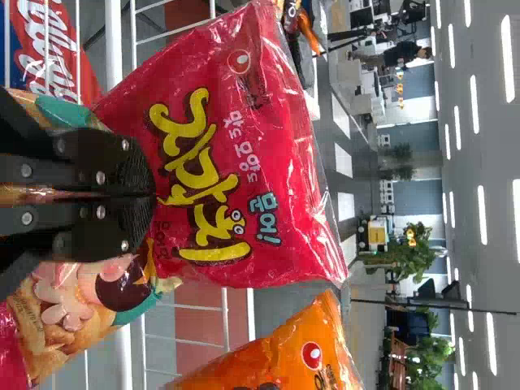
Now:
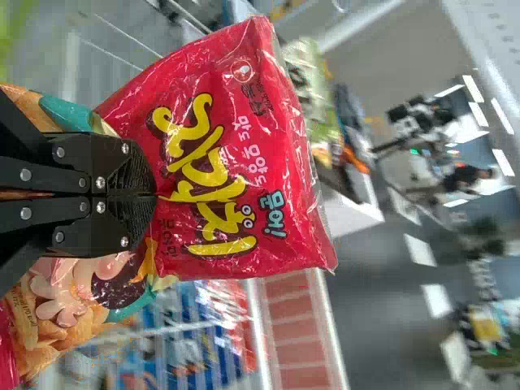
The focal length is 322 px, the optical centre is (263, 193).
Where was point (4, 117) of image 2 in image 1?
on the gripper
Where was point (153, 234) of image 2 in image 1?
moved
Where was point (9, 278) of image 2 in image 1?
on the gripper
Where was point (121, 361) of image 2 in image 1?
out of view
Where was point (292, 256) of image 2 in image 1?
moved
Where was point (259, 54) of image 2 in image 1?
moved
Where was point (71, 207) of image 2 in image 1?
on the gripper
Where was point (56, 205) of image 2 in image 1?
on the gripper
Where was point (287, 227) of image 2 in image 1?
moved
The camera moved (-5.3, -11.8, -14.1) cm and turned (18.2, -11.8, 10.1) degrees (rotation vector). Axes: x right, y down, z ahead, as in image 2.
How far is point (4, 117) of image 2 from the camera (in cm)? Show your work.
In image 1: it moves with the camera, so can't triangulate
Depth ≈ 9.2 cm
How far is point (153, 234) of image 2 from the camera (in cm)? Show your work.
In image 1: it moved, so can't triangulate
Depth ≈ 17.1 cm
